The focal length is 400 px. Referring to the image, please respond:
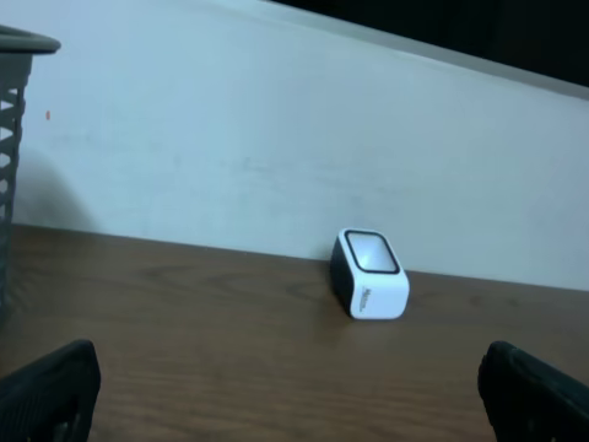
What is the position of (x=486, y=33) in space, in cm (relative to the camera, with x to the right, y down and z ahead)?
(29.6, -28.9, 61.5)

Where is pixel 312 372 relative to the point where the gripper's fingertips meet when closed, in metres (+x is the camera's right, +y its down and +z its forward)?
(0.022, 0.133, 0.342)

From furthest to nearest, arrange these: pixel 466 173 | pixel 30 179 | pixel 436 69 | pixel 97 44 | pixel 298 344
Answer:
pixel 466 173 → pixel 436 69 → pixel 30 179 → pixel 97 44 → pixel 298 344

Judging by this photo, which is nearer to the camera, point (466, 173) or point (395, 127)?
point (395, 127)

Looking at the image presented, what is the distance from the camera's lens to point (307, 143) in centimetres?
61.4

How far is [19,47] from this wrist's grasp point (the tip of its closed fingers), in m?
0.286

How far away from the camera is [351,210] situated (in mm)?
672

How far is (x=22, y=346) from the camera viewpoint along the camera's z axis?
0.377 meters

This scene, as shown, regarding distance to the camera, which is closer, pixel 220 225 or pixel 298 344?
pixel 298 344

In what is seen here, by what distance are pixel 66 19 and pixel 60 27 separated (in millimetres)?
14

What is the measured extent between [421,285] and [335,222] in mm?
186

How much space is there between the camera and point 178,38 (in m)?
0.529

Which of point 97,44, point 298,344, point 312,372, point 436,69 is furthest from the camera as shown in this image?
point 436,69

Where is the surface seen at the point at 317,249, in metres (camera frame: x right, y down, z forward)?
(0.039, 0.050, 0.690)

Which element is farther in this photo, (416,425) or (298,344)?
(298,344)

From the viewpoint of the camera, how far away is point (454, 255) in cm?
75.1

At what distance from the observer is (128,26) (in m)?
0.512

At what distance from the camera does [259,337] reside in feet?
1.547

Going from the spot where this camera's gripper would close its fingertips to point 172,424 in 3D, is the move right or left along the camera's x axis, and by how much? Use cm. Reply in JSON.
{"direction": "left", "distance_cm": 10.3}

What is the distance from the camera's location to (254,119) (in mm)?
585

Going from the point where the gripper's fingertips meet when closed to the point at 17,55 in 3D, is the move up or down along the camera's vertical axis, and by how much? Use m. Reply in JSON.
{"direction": "up", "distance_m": 0.152}

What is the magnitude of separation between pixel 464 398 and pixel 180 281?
37.8cm

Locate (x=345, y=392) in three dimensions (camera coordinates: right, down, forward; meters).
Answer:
(0.054, 0.182, 0.422)

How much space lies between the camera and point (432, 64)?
602mm

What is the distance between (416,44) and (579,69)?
0.302 meters

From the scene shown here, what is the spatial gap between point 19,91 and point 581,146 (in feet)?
2.720

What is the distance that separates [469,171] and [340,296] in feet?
1.046
